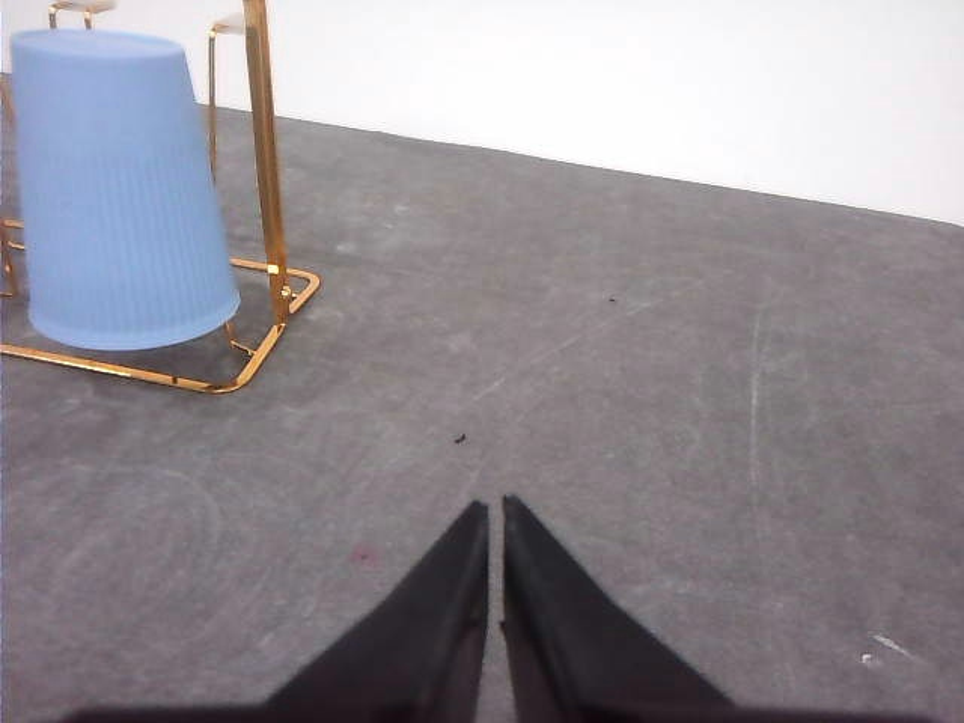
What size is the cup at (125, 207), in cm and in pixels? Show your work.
True size ≈ 11.7 cm
Edges: (110, 32), (138, 350)
Size in pixels = √((138 - 110)² + (350 - 32)²) = 319 px
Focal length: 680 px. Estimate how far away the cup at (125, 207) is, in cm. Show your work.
Depth = focal length × true size / size in pixels = 680 × 11.7 / 319 = 24.9 cm
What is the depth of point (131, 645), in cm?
21.4
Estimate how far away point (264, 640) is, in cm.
22.1
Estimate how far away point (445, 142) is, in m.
0.692
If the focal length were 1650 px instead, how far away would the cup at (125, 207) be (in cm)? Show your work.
Depth = focal length × true size / size in pixels = 1650 × 11.7 / 319 = 60.5 cm
